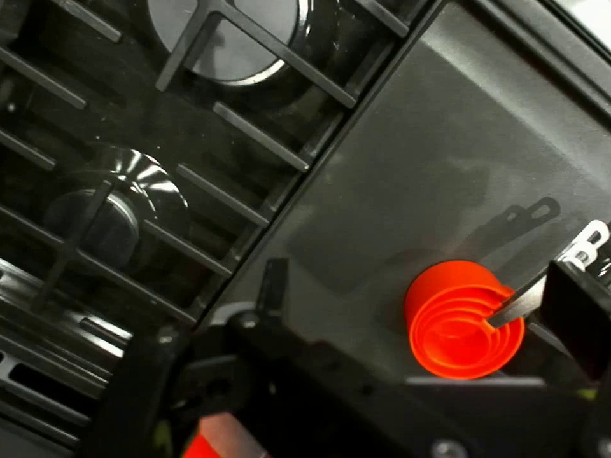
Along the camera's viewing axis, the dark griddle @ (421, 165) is 36 cm out.
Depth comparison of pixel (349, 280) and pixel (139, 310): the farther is pixel (139, 310).
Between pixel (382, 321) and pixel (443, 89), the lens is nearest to pixel (443, 89).
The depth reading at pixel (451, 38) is 32 cm.
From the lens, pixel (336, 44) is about 38 cm away.
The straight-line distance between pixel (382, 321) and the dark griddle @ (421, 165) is 14 cm.
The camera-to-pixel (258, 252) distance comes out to 39 cm.
